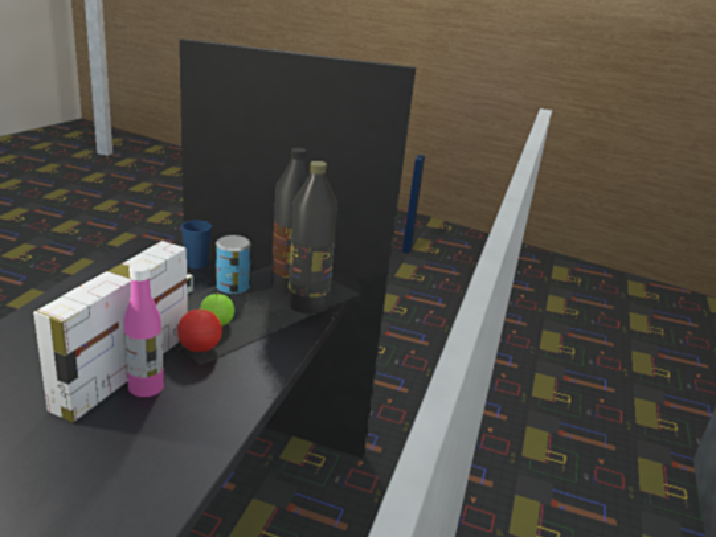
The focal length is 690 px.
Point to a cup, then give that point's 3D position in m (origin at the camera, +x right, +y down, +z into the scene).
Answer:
(196,242), at (-0.365, -0.059, 1.530)

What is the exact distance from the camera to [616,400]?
8.257 ft

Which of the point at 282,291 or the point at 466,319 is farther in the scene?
the point at 282,291

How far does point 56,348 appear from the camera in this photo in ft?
3.25

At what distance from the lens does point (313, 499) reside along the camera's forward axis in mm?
1917

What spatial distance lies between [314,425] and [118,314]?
3.677ft

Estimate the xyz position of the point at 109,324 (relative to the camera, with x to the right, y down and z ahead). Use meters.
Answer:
(-0.399, 0.090, 1.071)

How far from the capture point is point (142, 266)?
1054 mm

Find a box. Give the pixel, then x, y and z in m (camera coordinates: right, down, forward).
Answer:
(98,330), at (-0.408, 0.097, 1.049)

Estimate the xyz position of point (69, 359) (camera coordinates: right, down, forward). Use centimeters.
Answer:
(-43.6, 13.7, 100.2)

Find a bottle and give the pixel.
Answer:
(313, 244)

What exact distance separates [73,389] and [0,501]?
195mm

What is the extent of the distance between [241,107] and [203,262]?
443 mm

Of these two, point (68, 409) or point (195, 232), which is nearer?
point (68, 409)

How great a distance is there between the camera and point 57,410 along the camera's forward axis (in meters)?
1.05

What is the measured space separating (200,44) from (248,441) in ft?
3.54

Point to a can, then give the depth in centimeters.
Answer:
[233,265], 143.3 centimeters

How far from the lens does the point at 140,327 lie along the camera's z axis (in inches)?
42.02

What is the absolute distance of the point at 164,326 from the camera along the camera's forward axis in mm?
1222

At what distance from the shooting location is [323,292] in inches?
55.88

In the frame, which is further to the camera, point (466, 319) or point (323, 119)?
point (323, 119)
